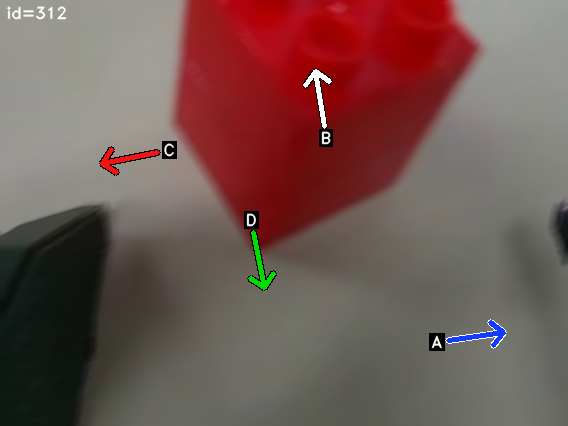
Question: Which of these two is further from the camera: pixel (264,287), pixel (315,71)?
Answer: pixel (264,287)

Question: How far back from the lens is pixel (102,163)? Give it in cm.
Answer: 11.4 cm

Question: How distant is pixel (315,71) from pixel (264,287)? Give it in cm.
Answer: 4.1 cm

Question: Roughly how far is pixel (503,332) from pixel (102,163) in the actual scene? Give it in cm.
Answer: 7.3 cm

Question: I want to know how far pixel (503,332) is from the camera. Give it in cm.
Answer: 10.9 cm

